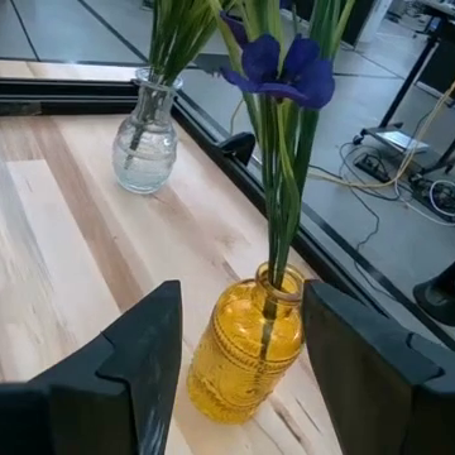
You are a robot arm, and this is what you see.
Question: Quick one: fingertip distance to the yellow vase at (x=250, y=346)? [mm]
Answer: 151 mm.

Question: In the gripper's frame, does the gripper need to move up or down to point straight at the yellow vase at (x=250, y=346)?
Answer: Down.

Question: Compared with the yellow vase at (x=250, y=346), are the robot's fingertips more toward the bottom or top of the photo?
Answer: Top.

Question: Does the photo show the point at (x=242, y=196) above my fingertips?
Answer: Yes.

